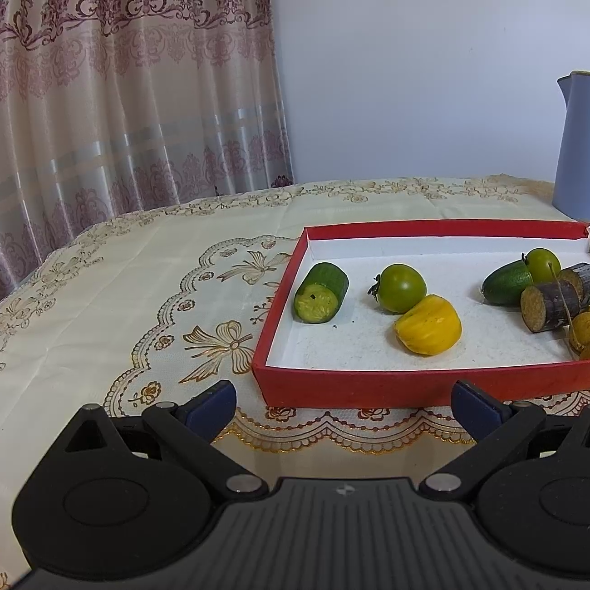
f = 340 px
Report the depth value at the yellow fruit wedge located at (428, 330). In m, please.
Estimated at 0.20 m.

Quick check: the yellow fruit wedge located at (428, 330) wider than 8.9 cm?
no

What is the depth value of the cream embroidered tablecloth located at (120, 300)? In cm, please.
About 30 cm.

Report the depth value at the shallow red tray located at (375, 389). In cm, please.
About 17 cm from the camera.

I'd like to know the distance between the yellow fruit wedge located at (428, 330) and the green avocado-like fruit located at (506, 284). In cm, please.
Best guess: 8 cm.

